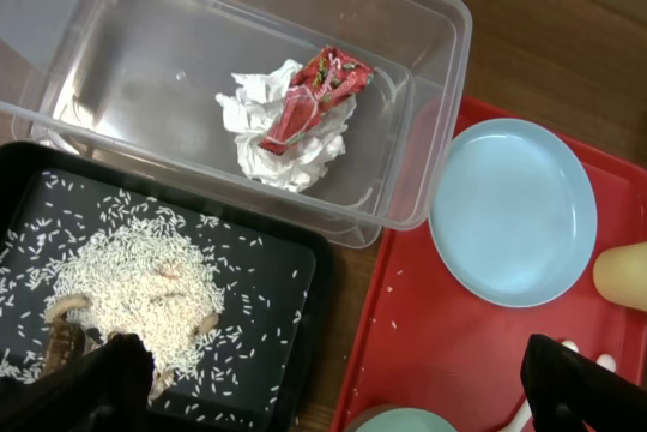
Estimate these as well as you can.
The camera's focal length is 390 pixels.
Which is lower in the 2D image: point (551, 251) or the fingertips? the fingertips
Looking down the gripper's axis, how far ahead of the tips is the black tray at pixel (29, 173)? 22.3 cm
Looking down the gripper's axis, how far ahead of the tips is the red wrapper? 29.5 cm
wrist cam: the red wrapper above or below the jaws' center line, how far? up: 3.2 cm
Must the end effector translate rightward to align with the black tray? no
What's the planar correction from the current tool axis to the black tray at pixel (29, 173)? left: 24.9 cm, then down: 3.3 cm
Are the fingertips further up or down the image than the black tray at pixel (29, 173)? down
